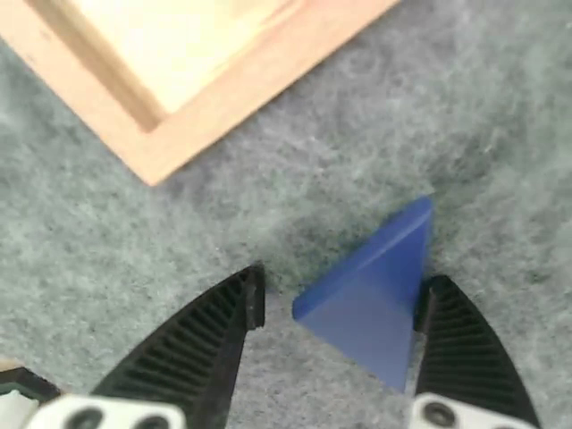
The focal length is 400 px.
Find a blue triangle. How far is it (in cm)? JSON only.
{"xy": [358, 307], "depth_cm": 11.2}
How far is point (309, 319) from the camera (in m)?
0.115
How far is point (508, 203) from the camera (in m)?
0.103
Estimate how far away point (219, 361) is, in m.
0.088
